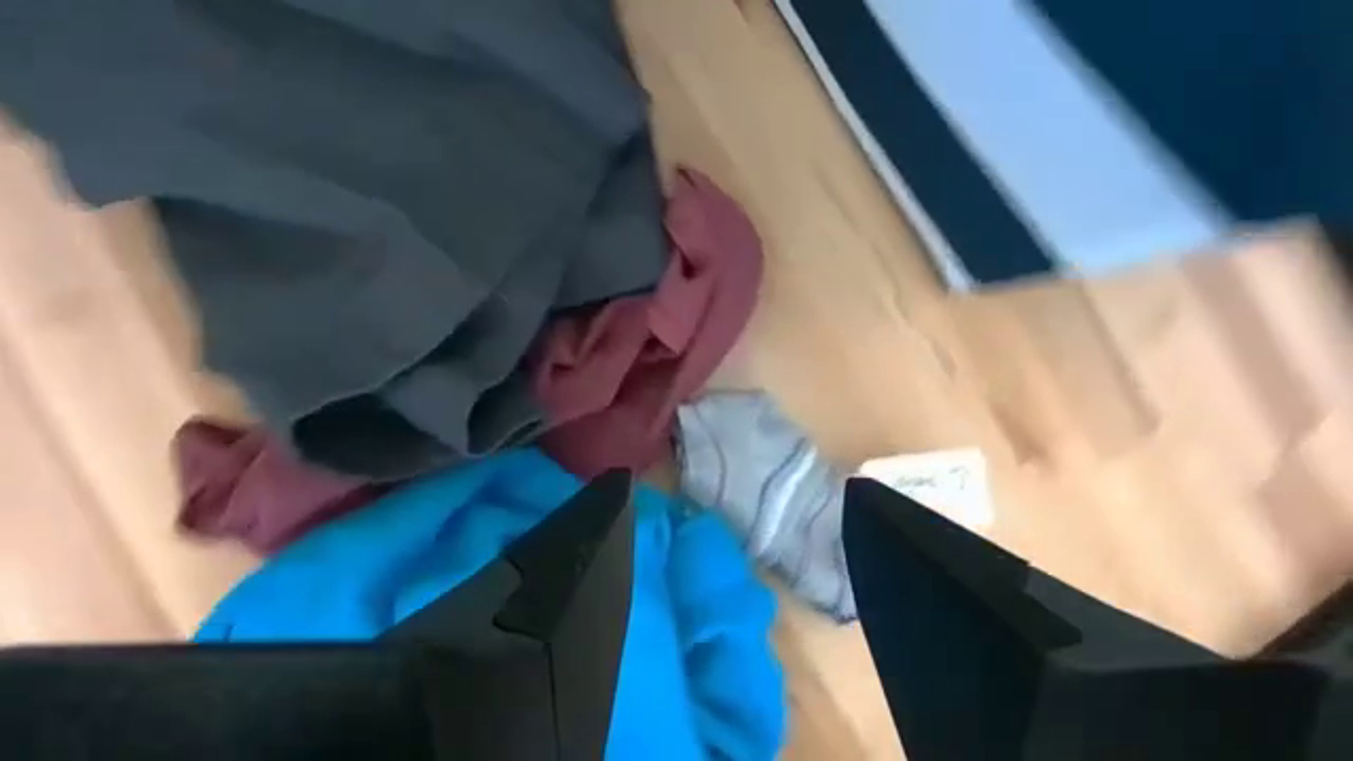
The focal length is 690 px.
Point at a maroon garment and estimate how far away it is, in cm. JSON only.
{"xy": [631, 356], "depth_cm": 28.2}
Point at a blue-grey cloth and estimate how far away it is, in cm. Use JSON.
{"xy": [757, 474], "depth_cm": 27.8}
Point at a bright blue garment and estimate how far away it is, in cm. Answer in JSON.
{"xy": [383, 559], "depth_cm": 23.4}
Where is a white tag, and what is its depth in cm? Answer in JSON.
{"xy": [937, 476], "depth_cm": 29.3}
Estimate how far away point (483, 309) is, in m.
0.242
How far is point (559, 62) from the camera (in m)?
0.241
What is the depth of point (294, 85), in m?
0.228
